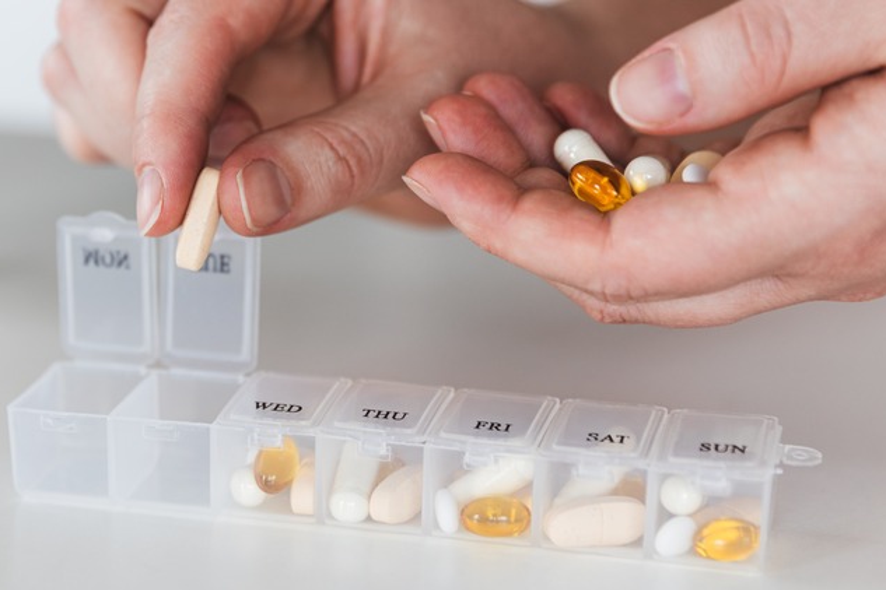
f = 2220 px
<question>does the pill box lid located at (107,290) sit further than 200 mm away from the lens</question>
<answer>yes</answer>
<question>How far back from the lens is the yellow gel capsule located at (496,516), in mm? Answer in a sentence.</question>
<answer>The distance between the lens and the yellow gel capsule located at (496,516) is 408 mm.</answer>
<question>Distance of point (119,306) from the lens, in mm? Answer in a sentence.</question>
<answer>The estimated depth of point (119,306) from the camera is 471 mm.</answer>
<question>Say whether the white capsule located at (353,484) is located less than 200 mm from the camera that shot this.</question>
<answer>no</answer>
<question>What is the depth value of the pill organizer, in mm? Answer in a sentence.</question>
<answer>The pill organizer has a depth from the camera of 411 mm.</answer>
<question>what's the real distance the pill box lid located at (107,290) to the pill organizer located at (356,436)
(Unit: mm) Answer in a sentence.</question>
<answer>The segment joining the pill box lid located at (107,290) and the pill organizer located at (356,436) has a length of 85 mm.</answer>
